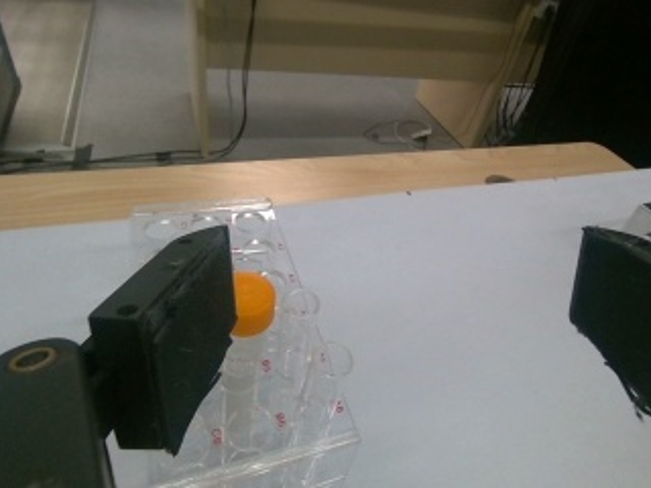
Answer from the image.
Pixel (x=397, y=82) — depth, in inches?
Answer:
It's about 97.6in away.
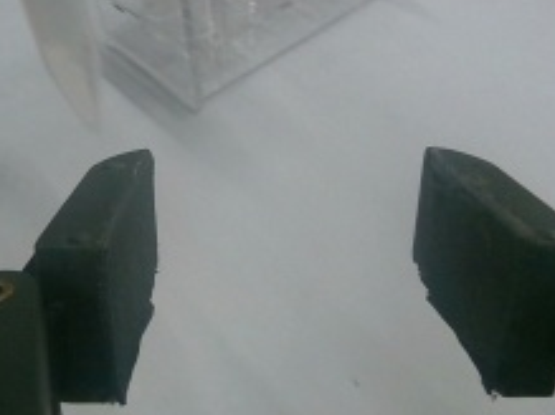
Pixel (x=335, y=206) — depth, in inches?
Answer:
It's about 8.8in away.
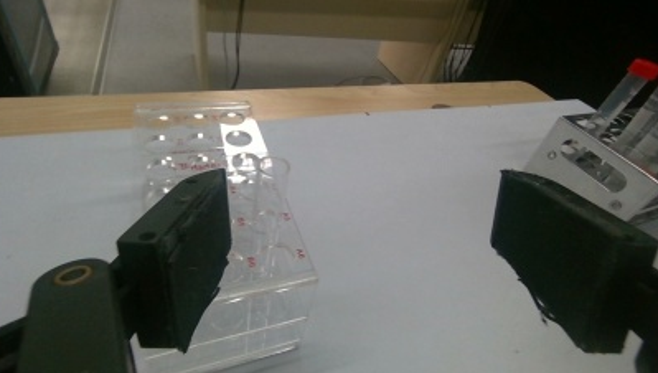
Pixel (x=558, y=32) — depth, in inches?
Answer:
It's about 46.0in away.
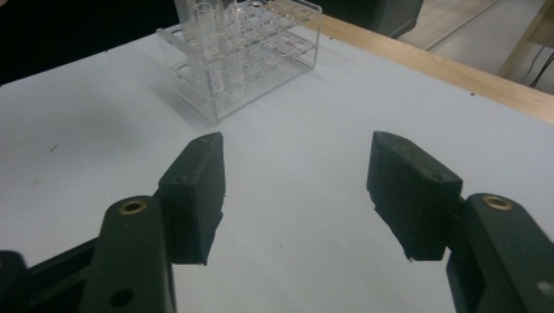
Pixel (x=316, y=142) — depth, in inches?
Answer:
It's about 10.6in away.
